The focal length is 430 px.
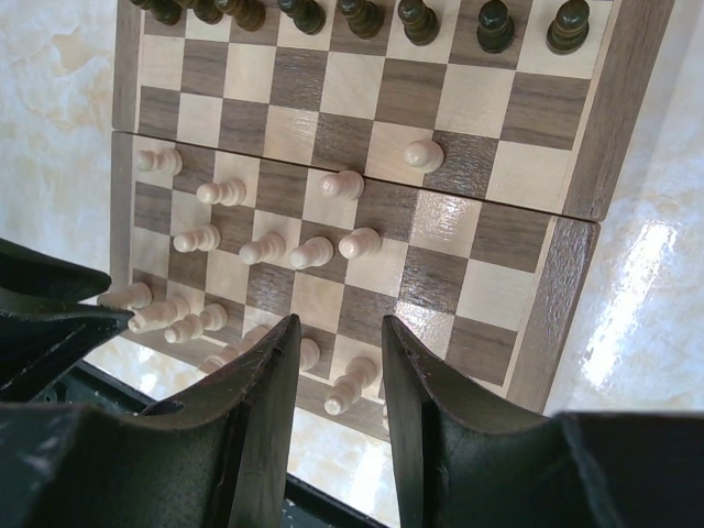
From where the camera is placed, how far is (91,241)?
338 millimetres

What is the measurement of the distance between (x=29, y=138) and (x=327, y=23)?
0.914ft

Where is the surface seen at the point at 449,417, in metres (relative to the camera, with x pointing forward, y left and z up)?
(0.066, -0.015, -0.023)

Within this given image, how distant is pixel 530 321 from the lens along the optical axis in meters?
0.205

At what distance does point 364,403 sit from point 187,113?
0.652ft

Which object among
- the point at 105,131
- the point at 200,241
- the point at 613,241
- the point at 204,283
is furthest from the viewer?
the point at 105,131

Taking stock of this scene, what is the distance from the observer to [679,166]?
194 mm

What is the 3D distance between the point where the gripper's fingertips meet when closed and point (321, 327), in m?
0.100

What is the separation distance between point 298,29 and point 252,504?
21.4 cm

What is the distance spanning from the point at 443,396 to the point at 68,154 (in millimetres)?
362

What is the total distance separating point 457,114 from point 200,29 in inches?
6.07

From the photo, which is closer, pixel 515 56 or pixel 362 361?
pixel 515 56

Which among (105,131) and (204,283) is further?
(105,131)

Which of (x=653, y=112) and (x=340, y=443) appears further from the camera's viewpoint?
(x=340, y=443)

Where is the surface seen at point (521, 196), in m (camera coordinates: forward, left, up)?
(0.196, -0.078, 0.033)

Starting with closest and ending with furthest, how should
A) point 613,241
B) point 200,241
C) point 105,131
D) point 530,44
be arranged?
point 530,44 → point 613,241 → point 200,241 → point 105,131

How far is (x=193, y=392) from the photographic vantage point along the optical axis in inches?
3.23

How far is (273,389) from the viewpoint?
0.091 metres

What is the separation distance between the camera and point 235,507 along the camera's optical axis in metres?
0.065

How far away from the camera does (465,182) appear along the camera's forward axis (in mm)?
204

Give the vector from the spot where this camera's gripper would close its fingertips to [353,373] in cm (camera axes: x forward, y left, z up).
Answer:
(7.9, -0.5, -3.6)

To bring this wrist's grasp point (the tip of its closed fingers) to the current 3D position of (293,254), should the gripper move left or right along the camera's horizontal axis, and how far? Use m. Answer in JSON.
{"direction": "left", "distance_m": 0.025}

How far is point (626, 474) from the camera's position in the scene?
31 mm

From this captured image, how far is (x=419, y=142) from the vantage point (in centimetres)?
18.9

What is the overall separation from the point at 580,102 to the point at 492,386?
0.453 feet

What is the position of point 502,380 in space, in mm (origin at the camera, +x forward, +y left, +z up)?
(215, -75, -56)

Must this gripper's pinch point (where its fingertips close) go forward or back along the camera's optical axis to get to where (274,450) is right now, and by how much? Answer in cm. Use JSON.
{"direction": "back", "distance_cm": 5.6}
